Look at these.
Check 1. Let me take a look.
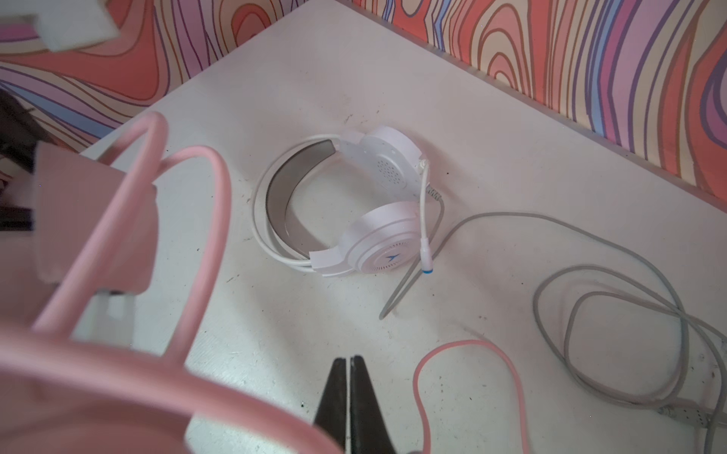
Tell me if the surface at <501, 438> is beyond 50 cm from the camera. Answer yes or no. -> No.
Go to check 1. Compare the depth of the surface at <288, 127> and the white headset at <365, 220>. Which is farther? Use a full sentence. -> Of the surface at <288, 127> and the white headset at <365, 220>, the one sitting further away is the surface at <288, 127>.
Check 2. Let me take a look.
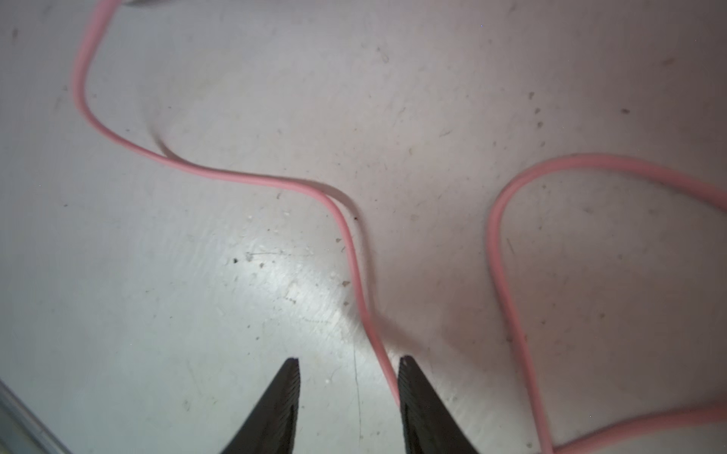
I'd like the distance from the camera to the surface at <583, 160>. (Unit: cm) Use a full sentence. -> The camera's distance to the surface at <583, 160> comes out to 9.9 cm.
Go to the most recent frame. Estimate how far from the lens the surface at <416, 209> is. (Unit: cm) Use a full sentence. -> The depth of the surface at <416, 209> is 11.6 cm.
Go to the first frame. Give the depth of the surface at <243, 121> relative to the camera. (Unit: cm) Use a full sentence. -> Measured from the camera, the surface at <243, 121> is 44.1 cm away.
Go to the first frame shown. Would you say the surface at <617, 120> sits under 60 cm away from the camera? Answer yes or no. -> Yes.
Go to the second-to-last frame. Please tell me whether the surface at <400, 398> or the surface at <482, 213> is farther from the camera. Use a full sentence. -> Of the surface at <400, 398> and the surface at <482, 213>, the more remote from the camera is the surface at <482, 213>.
